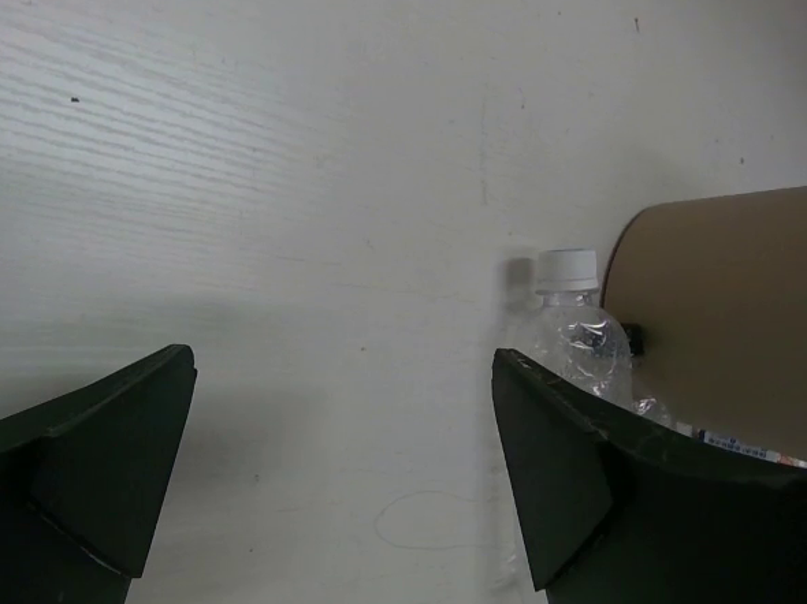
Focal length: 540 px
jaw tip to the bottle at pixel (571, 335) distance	17.4 cm.
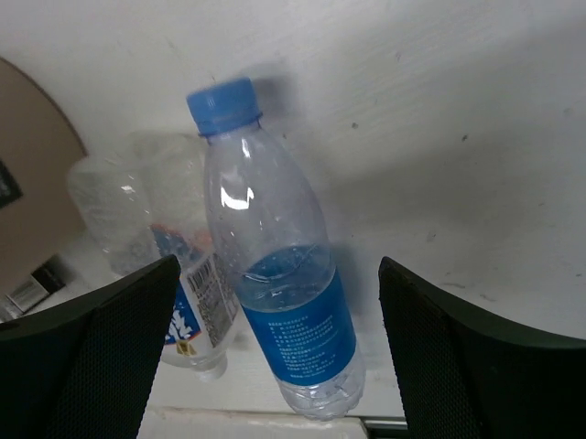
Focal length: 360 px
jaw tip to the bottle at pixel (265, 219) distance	5.2 cm.
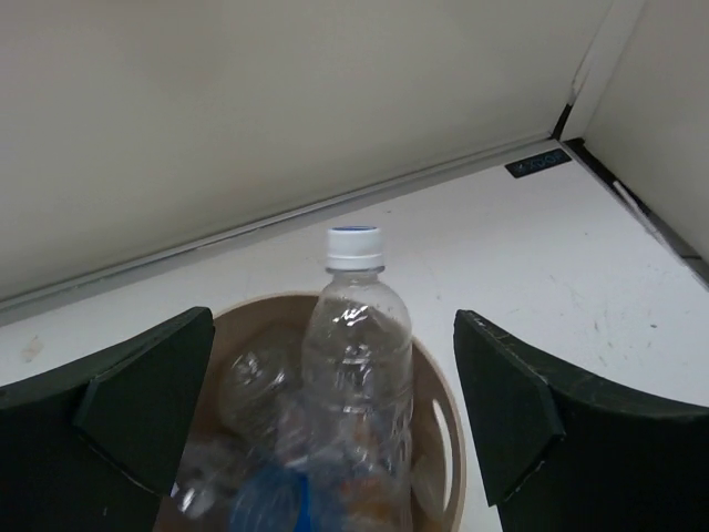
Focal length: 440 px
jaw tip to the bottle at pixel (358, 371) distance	10.0 cm.
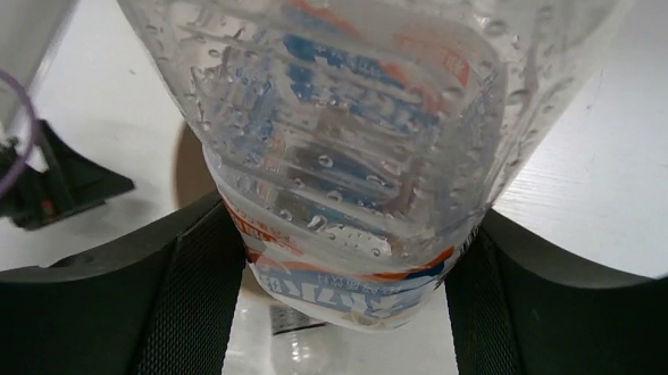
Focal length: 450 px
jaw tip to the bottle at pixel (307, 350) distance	39.0 cm.
